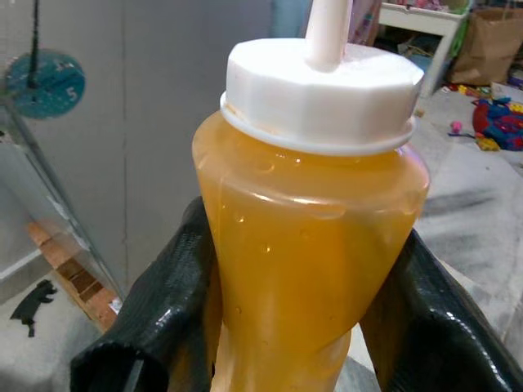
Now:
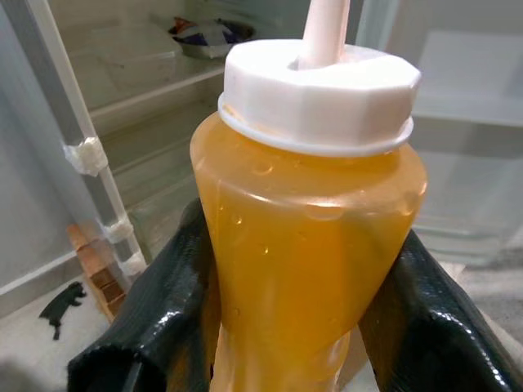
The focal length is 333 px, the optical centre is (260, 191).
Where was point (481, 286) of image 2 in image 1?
[428, 230]
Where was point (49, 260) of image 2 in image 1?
[12, 262]
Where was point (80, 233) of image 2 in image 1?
[41, 229]
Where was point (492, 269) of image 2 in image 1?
[437, 215]
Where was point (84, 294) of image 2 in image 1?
[55, 290]
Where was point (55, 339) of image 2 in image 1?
[30, 336]
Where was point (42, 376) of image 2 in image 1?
[21, 373]
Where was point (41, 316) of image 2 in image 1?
[12, 317]
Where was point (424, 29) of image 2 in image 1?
out of view
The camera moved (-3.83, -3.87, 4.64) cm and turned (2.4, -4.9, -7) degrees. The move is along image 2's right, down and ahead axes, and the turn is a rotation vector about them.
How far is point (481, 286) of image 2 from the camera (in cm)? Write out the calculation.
Match in image 1: (428, 230)
Lens distortion: small
Corrected for the turn = (428, 230) rotated by (-2.4, 4.9, 7) degrees = (459, 270)
Shift in x = 459 - 481 = -22 px
Pixels from centre = 459 - 260 = 199 px
Depth = (focal length * move right - pixels from centre * move ahead) / shift = (333 * (-3.83) - 199 * 4.64) / (-22) = (-1275.39 - 923.36) / (-22) = -2198.75 / (-22) = 99.9 cm
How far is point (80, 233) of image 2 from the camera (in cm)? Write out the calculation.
Match in image 1: (41, 229)
Lens distortion: small
Corrected for the turn = (41, 229) rotated by (-2.4, 4.9, 7) degrees = (75, 217)
Shift in y = 217 - 233 = -16 px
Pixels from centre = 217 - 191 = 26 px
Depth = (focal length * move down - pixels from centre * move ahead) / shift = (333 * (-3.87) - 26 * 4.64) / (-16) = (-1288.71 - 120.64) / (-16) = -1409.35 / (-16) = 88.1 cm
